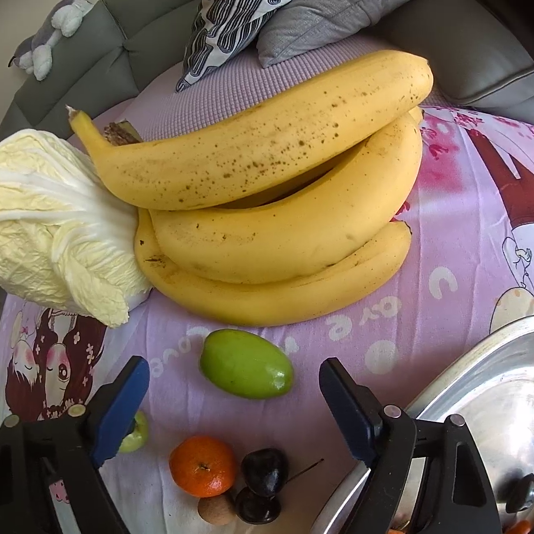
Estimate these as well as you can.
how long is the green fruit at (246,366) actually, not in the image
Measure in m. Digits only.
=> 0.051
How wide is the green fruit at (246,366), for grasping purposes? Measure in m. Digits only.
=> 0.035
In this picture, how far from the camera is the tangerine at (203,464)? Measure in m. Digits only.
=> 0.114
